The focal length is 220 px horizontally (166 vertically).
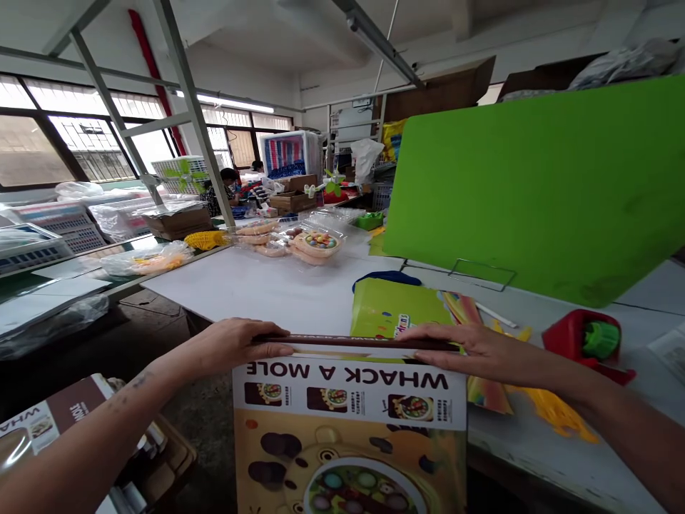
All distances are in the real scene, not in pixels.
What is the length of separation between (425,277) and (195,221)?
4.518 ft

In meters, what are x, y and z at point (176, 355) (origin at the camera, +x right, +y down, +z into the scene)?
(-0.173, 0.138, 0.203)

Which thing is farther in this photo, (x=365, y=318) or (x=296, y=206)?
(x=296, y=206)

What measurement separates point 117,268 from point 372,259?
109.9cm

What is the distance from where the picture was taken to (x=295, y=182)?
1820 mm

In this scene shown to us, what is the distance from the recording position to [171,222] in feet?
3.679

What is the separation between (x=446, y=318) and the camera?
63.7cm

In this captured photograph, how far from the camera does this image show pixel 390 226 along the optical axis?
88.1 centimetres

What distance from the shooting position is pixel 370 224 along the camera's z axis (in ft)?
4.393

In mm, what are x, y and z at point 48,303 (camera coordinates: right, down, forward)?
(-956, 207, 543)

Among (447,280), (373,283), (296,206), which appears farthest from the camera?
(296,206)

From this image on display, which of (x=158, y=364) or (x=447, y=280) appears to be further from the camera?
(x=447, y=280)

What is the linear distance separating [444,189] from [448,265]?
0.352 metres

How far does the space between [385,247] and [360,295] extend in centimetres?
35.2

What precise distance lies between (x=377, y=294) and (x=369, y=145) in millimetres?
2140

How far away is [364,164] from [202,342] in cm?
252.0

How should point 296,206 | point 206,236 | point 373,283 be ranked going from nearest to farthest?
point 373,283, point 206,236, point 296,206

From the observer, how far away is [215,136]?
481.4 centimetres

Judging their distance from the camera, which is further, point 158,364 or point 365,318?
point 365,318

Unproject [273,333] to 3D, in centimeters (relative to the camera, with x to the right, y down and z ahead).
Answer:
(-9.2, 13.5, 28.3)

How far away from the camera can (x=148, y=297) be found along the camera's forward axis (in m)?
1.565

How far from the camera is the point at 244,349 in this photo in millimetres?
239

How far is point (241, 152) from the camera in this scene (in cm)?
480.9
